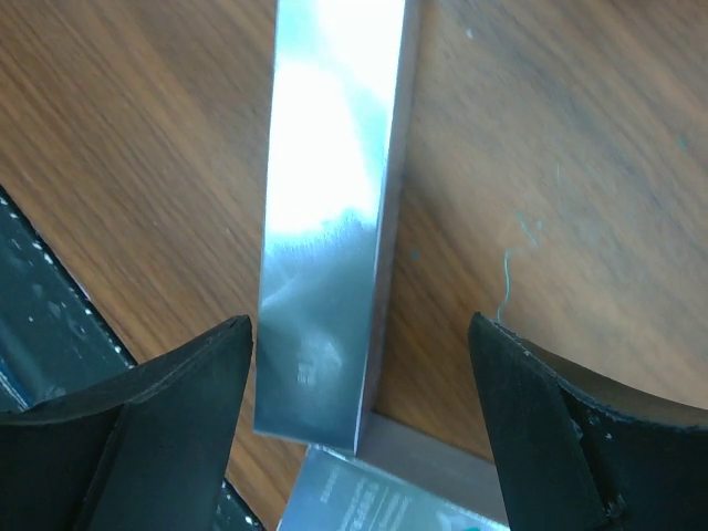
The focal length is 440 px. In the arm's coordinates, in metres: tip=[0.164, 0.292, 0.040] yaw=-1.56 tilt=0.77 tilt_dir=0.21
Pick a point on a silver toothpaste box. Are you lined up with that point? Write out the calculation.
Silver toothpaste box: at (345, 52)
Spot straight below the gripper: (358, 324)
Offset right in the picture ~ 0.000 m
Offset up in the picture ~ 0.083 m
Picture right, in the arm's axes = (cos(yaw), sin(yaw)) = (cos(-1.56), sin(-1.56)) = (0.011, -1.000)
Picture up, in the arm's axes = (-sin(yaw), cos(yaw)) = (1.000, 0.011)
Move = offset right * picture right + offset up * picture up = 0.000 * (0.011, -1.000) + 0.083 * (1.000, 0.011) = (0.083, 0.001) m
Goal = tip + move = (0.164, 0.292) + (0.083, 0.001) = (0.247, 0.293) m
Length of the move = sqrt(0.083**2 + 0.001**2) = 0.083 m
Lined up (within 0.02 m)? 0.083 >= 0.02, so no
